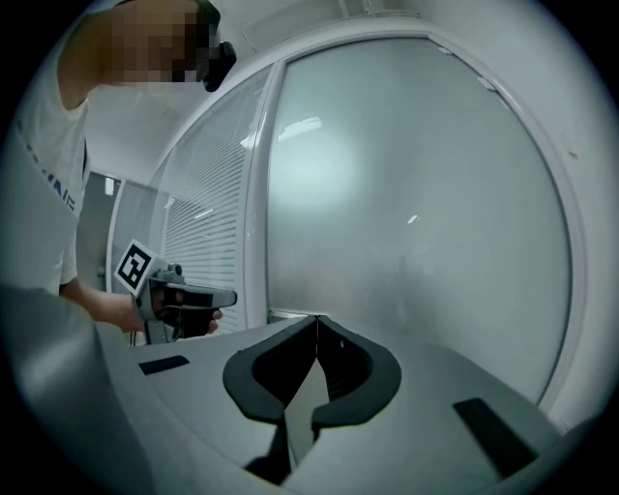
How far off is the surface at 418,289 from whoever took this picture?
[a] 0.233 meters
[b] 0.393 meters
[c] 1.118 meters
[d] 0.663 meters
a
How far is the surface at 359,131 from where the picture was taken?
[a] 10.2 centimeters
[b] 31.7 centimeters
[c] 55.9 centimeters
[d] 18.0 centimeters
b
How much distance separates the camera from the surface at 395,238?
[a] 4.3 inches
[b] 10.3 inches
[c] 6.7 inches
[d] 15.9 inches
b
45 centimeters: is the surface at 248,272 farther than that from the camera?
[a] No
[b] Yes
a
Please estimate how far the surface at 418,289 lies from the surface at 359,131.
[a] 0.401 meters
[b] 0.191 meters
a
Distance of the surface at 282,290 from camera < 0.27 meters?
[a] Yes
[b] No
b
